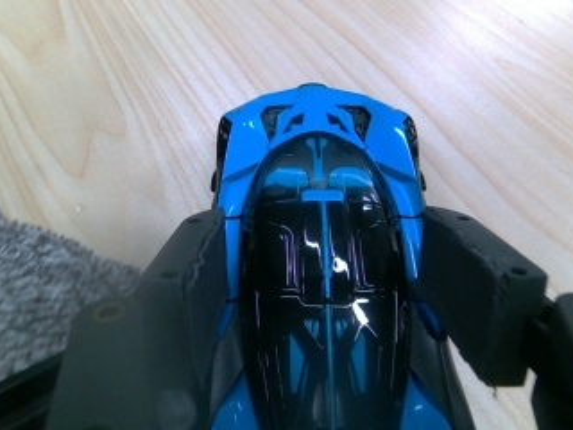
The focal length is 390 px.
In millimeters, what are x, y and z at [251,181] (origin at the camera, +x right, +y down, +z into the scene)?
(-11, -10, 120)

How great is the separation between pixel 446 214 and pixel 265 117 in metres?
0.075

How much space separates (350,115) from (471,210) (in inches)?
2.21

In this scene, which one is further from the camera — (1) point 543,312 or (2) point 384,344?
(2) point 384,344

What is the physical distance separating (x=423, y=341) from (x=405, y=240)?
2.6cm

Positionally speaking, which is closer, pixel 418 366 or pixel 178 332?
pixel 178 332

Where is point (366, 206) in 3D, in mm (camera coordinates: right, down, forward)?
(21, -2, 105)

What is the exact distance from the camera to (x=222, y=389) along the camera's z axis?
0.262 feet

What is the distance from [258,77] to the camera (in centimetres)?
17.6

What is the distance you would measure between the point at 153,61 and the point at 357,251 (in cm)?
14.3

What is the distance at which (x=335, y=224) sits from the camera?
9.9 cm

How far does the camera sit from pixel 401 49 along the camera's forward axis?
0.183 meters

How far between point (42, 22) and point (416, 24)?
0.622ft

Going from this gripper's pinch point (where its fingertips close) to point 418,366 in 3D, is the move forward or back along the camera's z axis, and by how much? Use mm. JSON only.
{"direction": "back", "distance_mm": 24}

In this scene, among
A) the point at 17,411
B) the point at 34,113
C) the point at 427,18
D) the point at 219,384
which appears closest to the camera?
the point at 17,411

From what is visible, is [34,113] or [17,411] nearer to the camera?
[17,411]

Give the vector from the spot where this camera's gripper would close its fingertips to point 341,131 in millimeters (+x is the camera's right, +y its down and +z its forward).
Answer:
(9, -34, 17)

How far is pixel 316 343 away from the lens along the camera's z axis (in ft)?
0.288

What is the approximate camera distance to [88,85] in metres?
0.176

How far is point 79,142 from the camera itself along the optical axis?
0.524 feet

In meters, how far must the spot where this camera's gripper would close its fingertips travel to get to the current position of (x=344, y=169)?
0.022

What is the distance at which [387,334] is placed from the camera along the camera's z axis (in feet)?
0.294

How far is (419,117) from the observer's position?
0.534 ft

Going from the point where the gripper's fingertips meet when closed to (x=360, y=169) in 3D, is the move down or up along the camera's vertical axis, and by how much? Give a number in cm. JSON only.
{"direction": "up", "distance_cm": 2.0}

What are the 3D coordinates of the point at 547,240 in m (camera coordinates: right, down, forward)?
(0.091, 0.009, 0.135)

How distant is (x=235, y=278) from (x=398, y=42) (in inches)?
5.94

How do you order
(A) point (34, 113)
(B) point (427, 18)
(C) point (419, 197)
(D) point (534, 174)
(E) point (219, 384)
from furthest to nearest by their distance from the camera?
(B) point (427, 18) > (A) point (34, 113) > (D) point (534, 174) > (C) point (419, 197) > (E) point (219, 384)
